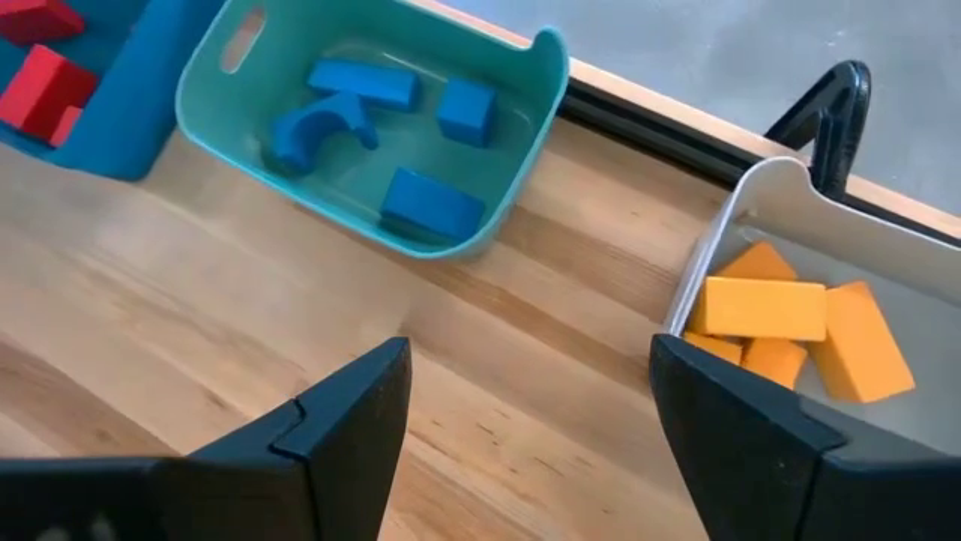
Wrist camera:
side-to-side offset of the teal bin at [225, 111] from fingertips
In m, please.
left: 0.179
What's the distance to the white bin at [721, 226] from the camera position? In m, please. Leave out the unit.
0.233
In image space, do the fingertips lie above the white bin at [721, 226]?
no
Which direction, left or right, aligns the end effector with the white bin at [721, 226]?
right
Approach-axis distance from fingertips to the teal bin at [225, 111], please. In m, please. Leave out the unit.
0.229
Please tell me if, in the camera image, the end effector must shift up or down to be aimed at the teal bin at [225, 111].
up
